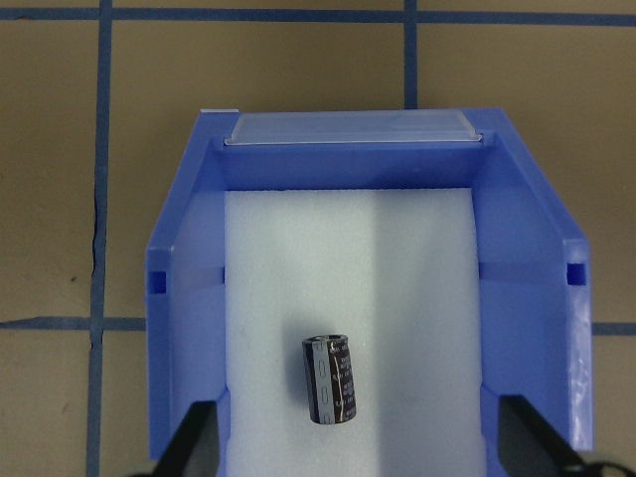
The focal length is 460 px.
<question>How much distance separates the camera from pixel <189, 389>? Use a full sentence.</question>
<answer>From the viewpoint of this photo, pixel <189, 389> is 23.9 cm away.</answer>
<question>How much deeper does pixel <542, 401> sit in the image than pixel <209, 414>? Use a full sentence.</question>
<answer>Along the optical axis, pixel <542, 401> lies beyond pixel <209, 414> by 10.7 cm.</answer>
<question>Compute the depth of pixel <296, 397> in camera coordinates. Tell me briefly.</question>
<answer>Pixel <296, 397> lies at roughly 32.3 cm from the camera.</answer>
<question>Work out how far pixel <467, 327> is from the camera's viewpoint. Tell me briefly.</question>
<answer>The camera sees pixel <467, 327> at a depth of 32.6 cm.</answer>
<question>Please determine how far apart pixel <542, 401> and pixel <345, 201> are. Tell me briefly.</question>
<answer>From pixel <542, 401> to pixel <345, 201> it is 17.5 cm.</answer>
